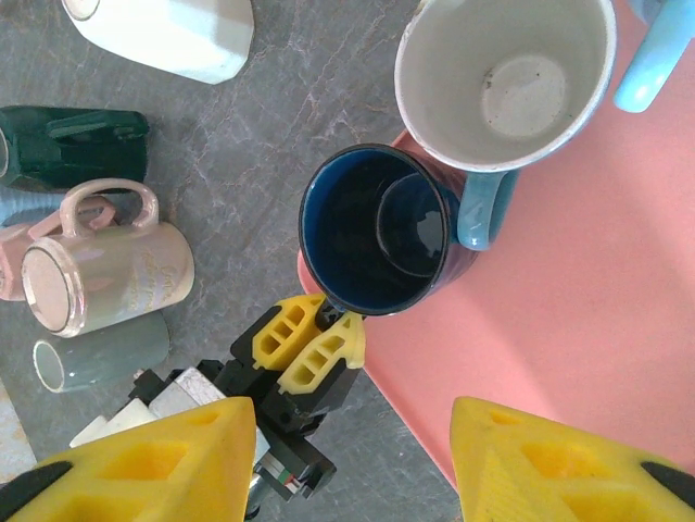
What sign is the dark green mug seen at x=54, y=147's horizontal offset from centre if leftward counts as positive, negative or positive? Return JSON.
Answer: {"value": "positive"}
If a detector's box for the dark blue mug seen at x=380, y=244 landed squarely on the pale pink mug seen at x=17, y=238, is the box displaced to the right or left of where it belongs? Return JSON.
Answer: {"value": "left"}
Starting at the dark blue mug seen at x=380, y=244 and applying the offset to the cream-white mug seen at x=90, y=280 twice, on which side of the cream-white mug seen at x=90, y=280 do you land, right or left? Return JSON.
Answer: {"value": "left"}
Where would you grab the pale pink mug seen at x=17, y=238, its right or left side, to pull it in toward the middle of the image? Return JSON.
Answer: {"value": "right"}
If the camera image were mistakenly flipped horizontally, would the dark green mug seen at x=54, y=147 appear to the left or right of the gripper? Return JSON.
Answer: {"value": "right"}
